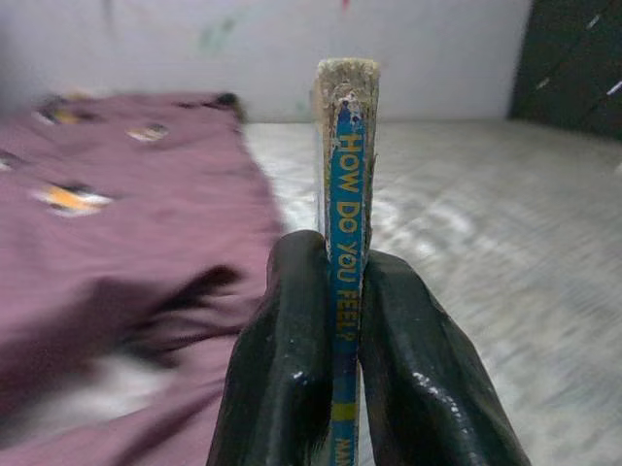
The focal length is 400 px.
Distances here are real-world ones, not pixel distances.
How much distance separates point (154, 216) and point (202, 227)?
0.283 feet

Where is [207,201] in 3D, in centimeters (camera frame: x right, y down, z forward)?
(-15.2, -4.4, 55.7)

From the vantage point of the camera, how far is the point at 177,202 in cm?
55.7

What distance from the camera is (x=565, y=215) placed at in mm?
624

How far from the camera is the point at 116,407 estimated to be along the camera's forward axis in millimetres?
217

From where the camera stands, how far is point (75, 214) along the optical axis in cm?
51.3

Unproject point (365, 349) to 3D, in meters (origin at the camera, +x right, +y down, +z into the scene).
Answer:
(0.010, 0.023, 0.078)

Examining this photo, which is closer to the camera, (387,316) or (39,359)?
(387,316)

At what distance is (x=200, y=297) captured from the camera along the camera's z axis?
0.252 meters

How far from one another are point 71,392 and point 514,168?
0.935 m

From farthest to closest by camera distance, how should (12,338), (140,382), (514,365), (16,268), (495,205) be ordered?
(495,205) → (16,268) → (514,365) → (140,382) → (12,338)

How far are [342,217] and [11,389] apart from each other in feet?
0.670

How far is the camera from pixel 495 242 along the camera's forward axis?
52.3 cm

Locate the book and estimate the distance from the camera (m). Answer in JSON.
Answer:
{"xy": [346, 195], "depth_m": 0.077}

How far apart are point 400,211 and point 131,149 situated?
590 mm

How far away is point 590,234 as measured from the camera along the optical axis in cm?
55.7

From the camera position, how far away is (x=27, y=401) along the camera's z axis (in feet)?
0.648

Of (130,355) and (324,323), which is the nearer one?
(324,323)
